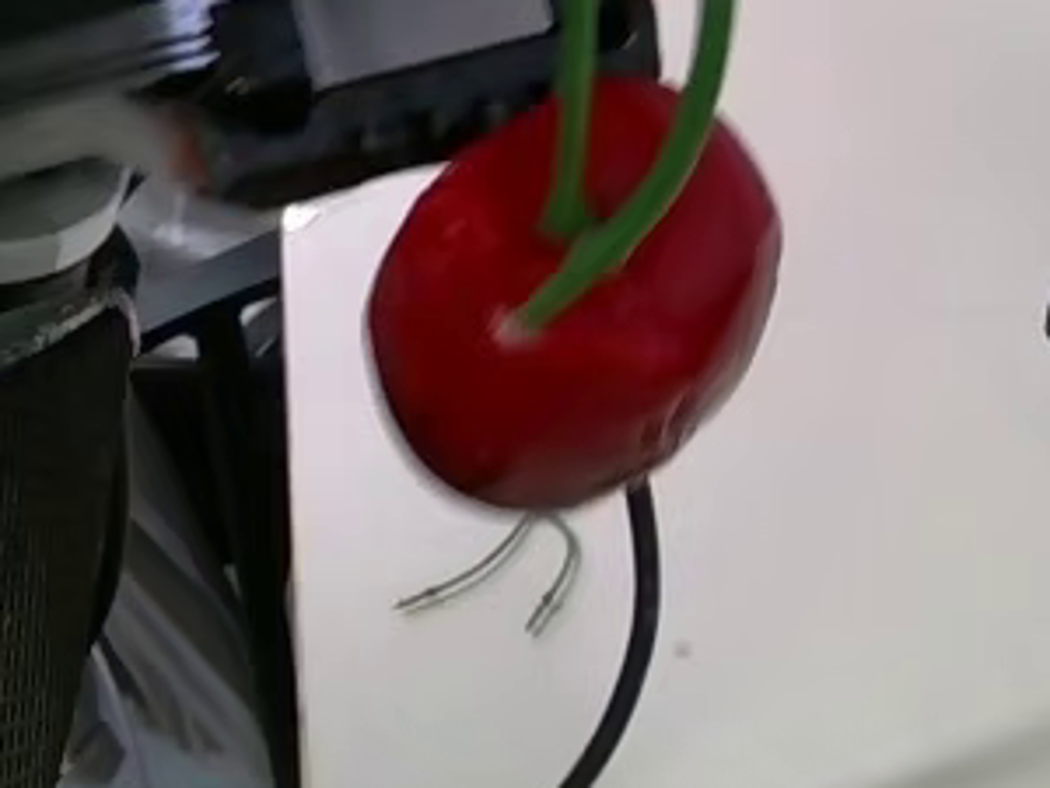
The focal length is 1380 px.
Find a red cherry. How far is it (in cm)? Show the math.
Pixel: (530, 418)
Edges: (448, 168), (702, 423)
Span in pixels = √((702 - 448)² + (423 - 168)²) = 360 px
Actual span ≈ 2.4 cm
Distance from the camera = focal length · actual span / span in pixels = 1380 · 2.4 / 360 = 9.2 cm
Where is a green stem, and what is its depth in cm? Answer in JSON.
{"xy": [600, 250], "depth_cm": 8.6}
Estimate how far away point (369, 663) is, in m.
0.382
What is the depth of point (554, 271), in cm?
8.7
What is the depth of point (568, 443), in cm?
8.9
